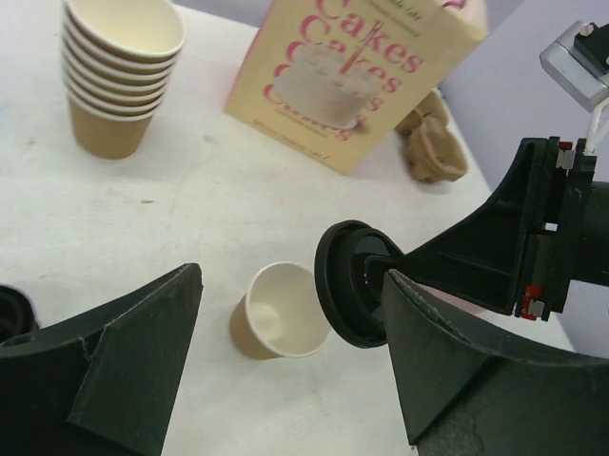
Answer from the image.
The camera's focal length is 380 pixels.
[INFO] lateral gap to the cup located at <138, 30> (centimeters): left 13
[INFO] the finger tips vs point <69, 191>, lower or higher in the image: lower
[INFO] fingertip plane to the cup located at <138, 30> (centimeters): 23
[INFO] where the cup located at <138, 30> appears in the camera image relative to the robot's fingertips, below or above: above
